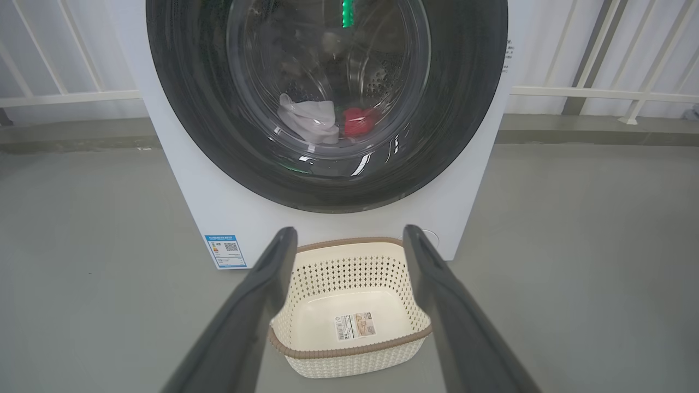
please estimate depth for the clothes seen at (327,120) Approx. 0.538 m.
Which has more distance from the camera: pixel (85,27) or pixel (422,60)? Pixel (85,27).
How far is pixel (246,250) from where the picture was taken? Approx. 0.630 m.
